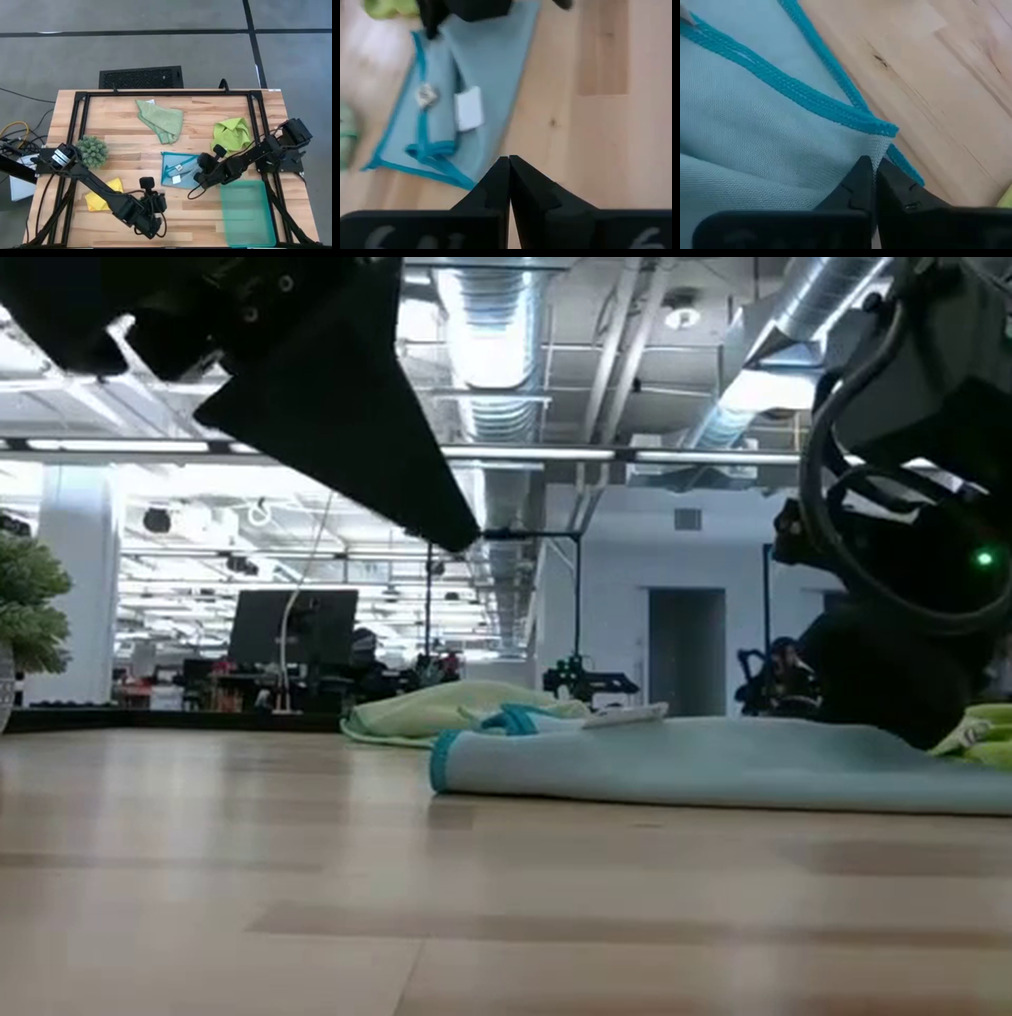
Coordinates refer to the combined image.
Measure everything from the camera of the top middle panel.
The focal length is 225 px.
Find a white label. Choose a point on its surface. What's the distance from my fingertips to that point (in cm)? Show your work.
Where the fingertips would meet: at (507, 166), depth ≈ 11.0 cm
White label: at (469, 109), depth ≈ 22.2 cm
Forward = object depth − fingertip depth = 22.2 − 11.0 = 11.2 cm
Right of the fingertips ≈ -2.8 cm
Down from the fingertips ≈ -3.6 cm
Straight-line distance = √(forward² + right² + down²) = √(11.2² + (-2.8)² + (-3.6)²) = 12.1 cm
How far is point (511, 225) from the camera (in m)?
0.177
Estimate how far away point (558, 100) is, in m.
0.197
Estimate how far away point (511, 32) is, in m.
0.245
